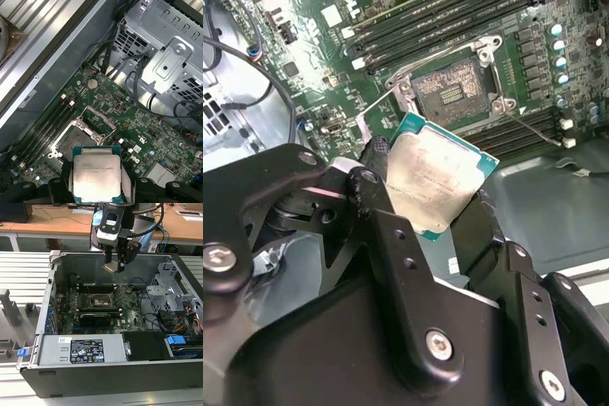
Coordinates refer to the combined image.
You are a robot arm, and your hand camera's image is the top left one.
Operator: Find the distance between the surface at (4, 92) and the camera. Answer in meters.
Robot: 0.342 m.
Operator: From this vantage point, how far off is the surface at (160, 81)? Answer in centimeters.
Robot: 25.7 cm.
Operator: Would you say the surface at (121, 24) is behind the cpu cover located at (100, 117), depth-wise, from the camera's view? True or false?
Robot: False.
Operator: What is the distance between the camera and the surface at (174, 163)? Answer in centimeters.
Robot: 33.0 cm.
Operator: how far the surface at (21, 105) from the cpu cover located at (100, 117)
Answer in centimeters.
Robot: 15.7 cm.
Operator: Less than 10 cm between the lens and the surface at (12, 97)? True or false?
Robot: False.
